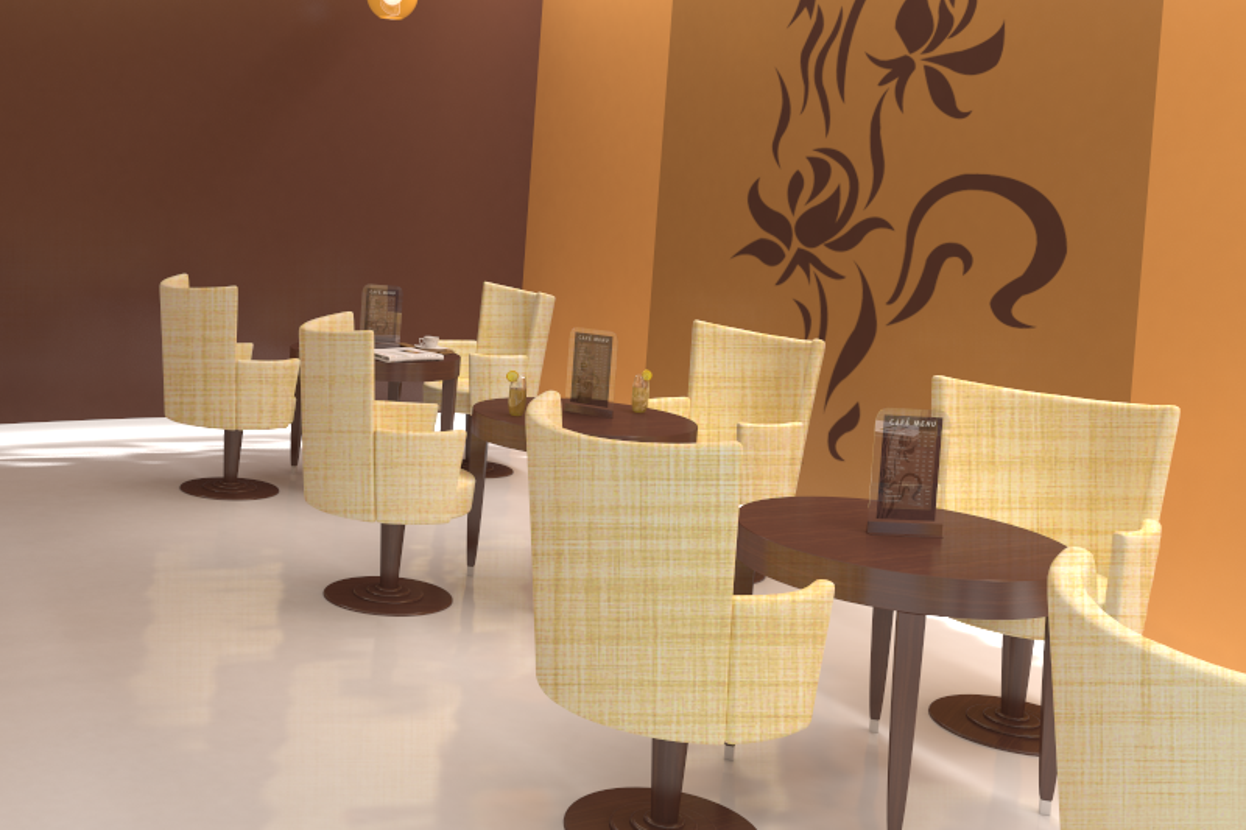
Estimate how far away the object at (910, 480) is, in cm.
366.4
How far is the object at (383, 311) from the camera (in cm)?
711.0
